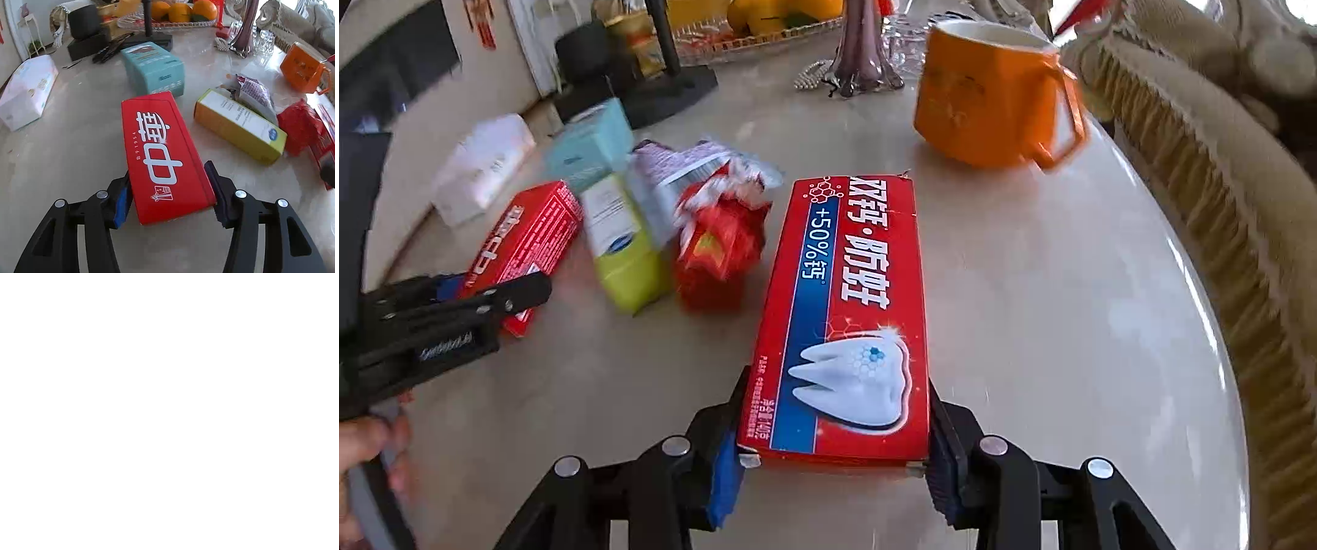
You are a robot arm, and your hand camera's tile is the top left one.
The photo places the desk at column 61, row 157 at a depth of one hundred thirty-six millimetres.
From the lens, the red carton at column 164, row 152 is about ninety-three millimetres away.
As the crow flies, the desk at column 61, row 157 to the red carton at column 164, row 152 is one hundred twenty-five millimetres.
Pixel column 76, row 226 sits sixty-three millimetres from the camera.
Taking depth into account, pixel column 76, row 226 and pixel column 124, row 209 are thirty-three millimetres apart.
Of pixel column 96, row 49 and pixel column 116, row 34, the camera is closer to pixel column 96, row 49.
